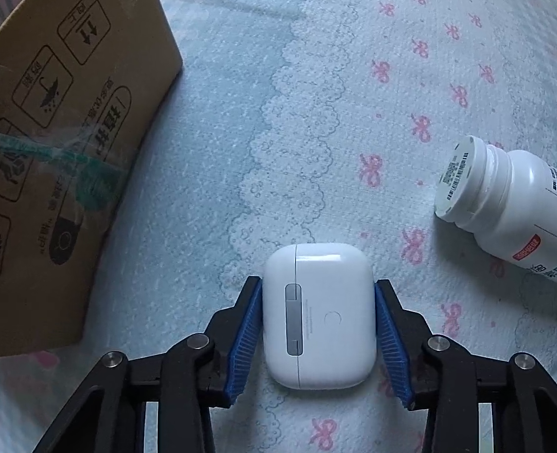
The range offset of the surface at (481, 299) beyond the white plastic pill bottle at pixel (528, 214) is 1.2 inches.
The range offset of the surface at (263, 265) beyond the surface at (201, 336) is 1.3 inches.
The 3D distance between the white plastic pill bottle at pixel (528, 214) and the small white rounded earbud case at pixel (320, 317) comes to 3.1 inches.
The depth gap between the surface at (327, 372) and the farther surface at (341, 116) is 1.2 inches.
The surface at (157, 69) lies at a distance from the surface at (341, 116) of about 3.5 inches.
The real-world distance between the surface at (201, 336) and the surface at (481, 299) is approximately 4.3 inches.
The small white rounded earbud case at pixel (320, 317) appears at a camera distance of 3.9 inches.
